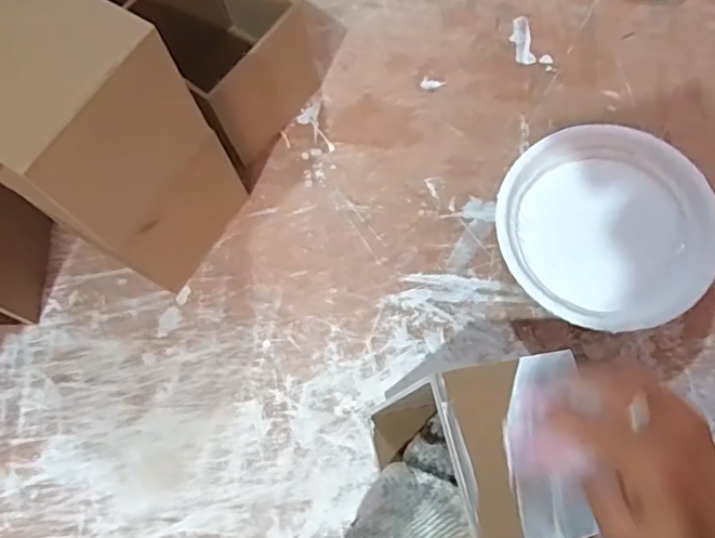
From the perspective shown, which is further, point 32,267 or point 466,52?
point 466,52

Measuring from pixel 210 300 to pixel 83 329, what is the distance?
10.7 centimetres

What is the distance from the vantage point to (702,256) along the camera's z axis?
1.525ft

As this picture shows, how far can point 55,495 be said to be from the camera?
49.0 cm

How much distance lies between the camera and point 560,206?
50.4 cm

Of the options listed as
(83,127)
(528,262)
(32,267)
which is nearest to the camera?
(83,127)

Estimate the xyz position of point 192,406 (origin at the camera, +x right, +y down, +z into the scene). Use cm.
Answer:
(-13.0, 11.1, 50.1)

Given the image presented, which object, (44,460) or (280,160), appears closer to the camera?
(44,460)

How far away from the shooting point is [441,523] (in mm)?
354

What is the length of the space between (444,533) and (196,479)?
0.22 metres

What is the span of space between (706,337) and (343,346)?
0.996 feet

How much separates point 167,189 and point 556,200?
0.31 metres

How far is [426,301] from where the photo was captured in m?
0.52

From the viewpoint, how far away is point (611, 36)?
0.59m

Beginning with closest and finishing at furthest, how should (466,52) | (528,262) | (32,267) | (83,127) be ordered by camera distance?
(83,127), (528,262), (32,267), (466,52)

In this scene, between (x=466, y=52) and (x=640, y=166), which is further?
(x=466, y=52)

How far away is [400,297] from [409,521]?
0.21 metres

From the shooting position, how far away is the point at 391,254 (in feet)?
1.76

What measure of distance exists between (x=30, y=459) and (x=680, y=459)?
47.0 centimetres

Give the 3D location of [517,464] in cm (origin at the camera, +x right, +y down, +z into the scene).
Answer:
(9.2, 11.1, 33.5)

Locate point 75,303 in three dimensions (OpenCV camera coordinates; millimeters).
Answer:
(-237, 31, 544)

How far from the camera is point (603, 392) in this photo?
0.31 meters

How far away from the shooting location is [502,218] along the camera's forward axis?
481 millimetres
